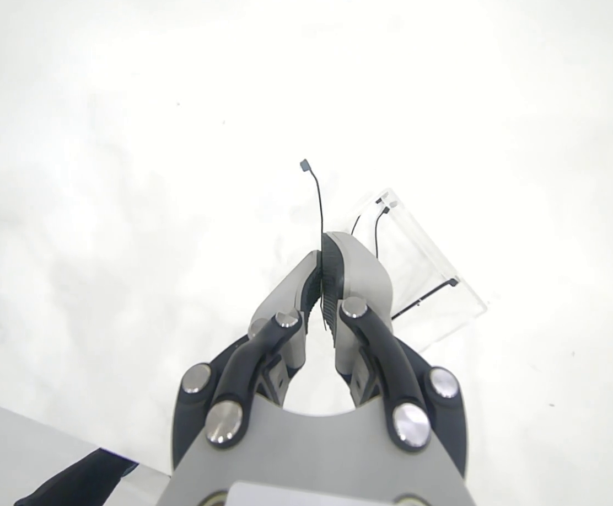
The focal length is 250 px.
So how far away from us is the spot at pixel (53, 234) in this picture? Tell me briefly.
Answer:
The depth is 8.2in.
What is the distance between the spot at pixel (176, 42) and the table @ (112, 142), measured point to point? Tell me briefly.
Answer:
About 3.3in apart.
How distant is the spot at pixel (38, 259) from the spot at pixel (277, 362)? Tell me briefly.
Answer:
That's roughly 9.9in.
what depth is the spot at pixel (433, 115) at
Tell me briefly.
Answer:
About 5.9in.
